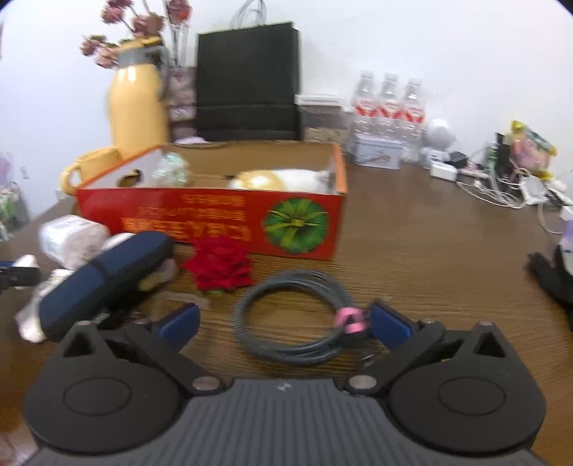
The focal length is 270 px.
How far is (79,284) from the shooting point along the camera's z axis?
0.509ft

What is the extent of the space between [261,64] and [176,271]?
49.3 centimetres

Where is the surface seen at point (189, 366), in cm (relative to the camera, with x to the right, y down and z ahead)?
(-2.5, 3.3, 6.1)

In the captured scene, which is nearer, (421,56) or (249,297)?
(249,297)

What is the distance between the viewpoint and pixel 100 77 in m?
0.655

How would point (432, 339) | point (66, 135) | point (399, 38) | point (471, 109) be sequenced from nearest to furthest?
point (432, 339) < point (399, 38) < point (471, 109) < point (66, 135)

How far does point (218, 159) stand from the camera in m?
0.444

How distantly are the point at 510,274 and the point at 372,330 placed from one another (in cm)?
24.2

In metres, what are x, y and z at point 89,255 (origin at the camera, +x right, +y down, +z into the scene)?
(-0.210, 0.017, 0.231)

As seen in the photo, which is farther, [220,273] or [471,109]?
[471,109]

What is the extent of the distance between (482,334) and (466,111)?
724 mm

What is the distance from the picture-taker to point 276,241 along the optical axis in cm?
25.0

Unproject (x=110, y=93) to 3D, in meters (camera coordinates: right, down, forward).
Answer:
(-0.382, -0.318, 0.428)

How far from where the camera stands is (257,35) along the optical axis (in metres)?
0.465

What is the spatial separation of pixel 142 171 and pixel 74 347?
40.0 centimetres

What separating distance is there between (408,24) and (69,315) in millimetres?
810

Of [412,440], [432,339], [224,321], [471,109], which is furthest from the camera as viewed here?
[471,109]

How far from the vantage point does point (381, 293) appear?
0.217m

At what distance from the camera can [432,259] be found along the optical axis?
0.849 ft

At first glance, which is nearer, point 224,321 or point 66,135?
point 224,321

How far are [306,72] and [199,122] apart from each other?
0.298 meters

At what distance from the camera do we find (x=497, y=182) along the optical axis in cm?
48.2

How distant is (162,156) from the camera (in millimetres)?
448
